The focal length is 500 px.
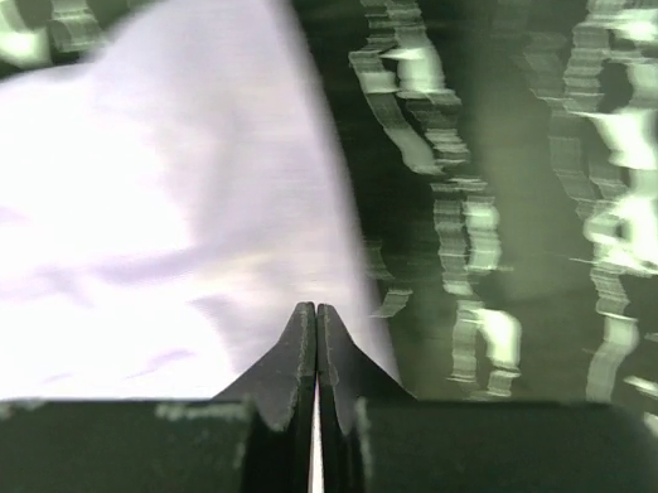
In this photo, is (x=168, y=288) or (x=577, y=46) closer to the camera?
(x=577, y=46)

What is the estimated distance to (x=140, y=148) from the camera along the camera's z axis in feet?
0.483

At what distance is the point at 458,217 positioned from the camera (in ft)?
0.552

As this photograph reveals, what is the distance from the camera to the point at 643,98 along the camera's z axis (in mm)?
152

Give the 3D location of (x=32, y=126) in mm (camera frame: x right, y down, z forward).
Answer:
(-91, -37, 149)

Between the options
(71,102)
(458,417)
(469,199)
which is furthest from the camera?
(469,199)

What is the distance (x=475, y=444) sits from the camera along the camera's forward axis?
3.2 centimetres

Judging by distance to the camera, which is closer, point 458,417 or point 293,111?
point 458,417

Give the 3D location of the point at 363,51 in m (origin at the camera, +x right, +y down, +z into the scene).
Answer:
(0.010, -0.059, 0.150)

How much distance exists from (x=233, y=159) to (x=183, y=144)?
0.016m

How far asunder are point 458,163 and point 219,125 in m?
0.077

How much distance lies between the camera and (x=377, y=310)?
0.183m

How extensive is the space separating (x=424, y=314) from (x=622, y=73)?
0.327ft

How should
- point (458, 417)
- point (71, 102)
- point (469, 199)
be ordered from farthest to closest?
point (469, 199)
point (71, 102)
point (458, 417)

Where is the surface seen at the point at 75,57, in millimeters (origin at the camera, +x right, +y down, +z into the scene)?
(-80, -59, 153)

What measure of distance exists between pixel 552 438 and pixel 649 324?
18.1cm

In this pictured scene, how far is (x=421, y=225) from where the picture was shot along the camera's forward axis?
170 millimetres

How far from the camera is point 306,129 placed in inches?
6.03

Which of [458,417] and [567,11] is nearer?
[458,417]

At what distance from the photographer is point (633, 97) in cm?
15.2

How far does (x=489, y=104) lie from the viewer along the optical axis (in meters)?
0.154

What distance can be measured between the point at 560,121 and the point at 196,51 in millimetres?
113

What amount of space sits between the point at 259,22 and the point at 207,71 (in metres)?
0.021
